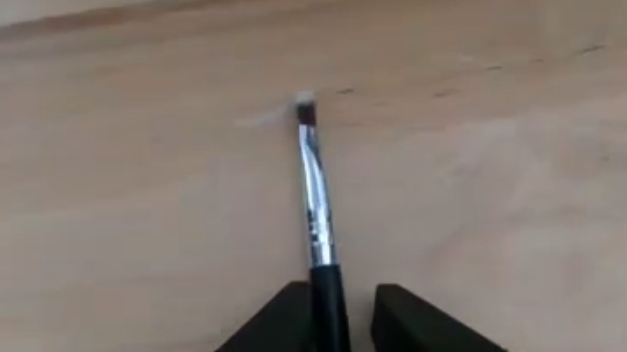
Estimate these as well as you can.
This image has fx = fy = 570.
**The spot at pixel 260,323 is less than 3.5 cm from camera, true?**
no

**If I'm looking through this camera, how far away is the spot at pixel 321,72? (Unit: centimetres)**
The image puts the spot at pixel 321,72 at a depth of 11.1 cm.

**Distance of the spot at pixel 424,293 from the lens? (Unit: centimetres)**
In this image, the depth of the spot at pixel 424,293 is roughly 9.7 cm.

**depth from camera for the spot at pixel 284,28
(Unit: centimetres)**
Measured from the camera, the spot at pixel 284,28 is 11.4 cm away.

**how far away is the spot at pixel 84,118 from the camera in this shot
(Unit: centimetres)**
The camera is separated from the spot at pixel 84,118 by 10.6 cm.

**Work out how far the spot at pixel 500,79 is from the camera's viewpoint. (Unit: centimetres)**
The camera depth at the spot at pixel 500,79 is 11.1 cm.

